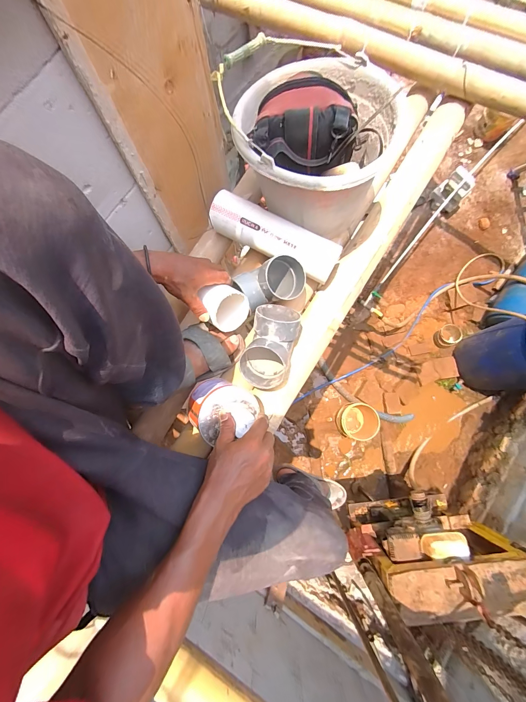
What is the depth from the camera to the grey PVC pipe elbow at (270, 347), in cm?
52.5
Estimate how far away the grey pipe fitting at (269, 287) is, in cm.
56.3
